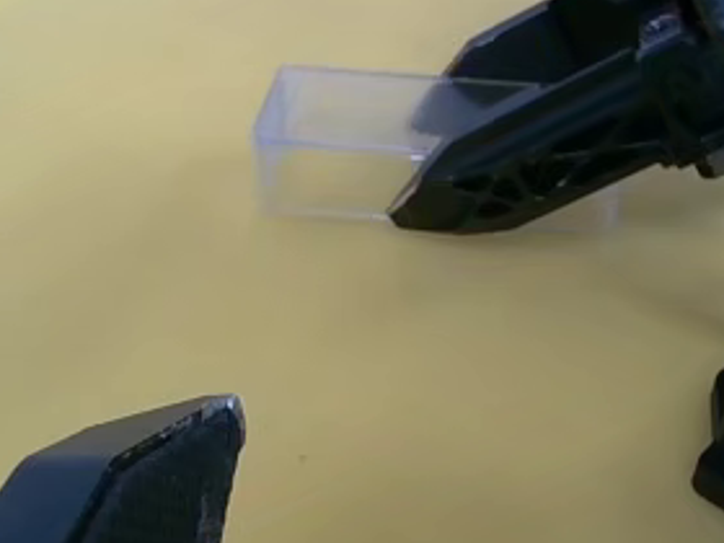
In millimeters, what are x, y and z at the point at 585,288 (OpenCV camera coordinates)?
(55, 4, 246)

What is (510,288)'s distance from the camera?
0.248m

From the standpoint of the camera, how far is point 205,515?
0.306 feet

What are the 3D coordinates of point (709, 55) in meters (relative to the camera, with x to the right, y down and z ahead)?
(0.070, -0.043, 0.200)

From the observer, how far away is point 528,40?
0.883 feet

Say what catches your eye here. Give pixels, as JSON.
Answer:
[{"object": "cover", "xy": [352, 146]}]

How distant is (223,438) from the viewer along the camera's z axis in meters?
0.100

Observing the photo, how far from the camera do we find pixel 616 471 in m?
0.210

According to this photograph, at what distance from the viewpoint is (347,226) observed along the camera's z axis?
0.270m

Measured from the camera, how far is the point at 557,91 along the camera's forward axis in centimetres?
22.4

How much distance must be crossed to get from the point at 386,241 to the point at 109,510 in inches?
7.61

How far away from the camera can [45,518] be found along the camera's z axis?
0.234 feet
